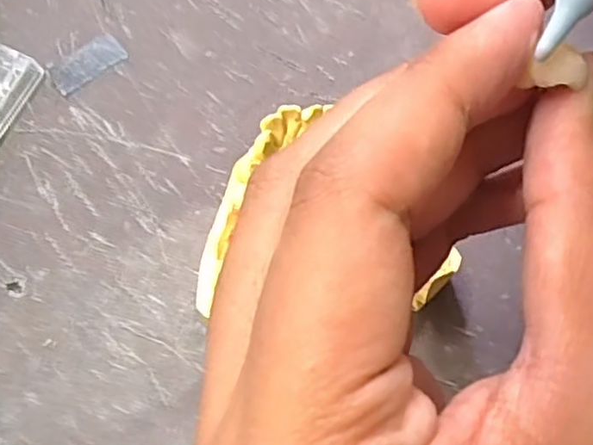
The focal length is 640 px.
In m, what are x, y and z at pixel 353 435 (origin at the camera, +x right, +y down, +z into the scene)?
(0.006, 0.023, 0.070)

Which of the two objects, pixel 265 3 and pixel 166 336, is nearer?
pixel 166 336

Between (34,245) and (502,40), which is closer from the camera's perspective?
(502,40)

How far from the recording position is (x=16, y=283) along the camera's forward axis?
0.179 metres

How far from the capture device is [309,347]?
73 millimetres

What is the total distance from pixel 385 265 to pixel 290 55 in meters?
0.135

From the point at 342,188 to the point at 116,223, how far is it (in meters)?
0.119

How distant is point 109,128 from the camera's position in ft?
0.631

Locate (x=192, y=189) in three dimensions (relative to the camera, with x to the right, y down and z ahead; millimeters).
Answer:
(-30, -9, 187)

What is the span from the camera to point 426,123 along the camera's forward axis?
0.085 meters

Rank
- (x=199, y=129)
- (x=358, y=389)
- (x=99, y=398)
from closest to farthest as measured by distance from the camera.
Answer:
(x=358, y=389) < (x=99, y=398) < (x=199, y=129)

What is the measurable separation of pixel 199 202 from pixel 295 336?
0.381 feet

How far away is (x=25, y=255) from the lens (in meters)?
0.182

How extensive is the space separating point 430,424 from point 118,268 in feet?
0.405

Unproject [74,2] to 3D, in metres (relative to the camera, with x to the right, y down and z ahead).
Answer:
(-0.070, -0.070, 0.205)

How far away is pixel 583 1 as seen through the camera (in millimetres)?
89

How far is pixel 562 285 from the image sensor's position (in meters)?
0.088

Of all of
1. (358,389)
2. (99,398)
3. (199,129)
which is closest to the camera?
(358,389)

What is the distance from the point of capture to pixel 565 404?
0.081 metres

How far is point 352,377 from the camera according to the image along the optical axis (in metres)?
0.072

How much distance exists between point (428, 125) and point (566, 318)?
3.2cm

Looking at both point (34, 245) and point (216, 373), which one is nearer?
point (216, 373)

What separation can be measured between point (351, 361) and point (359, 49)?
145mm
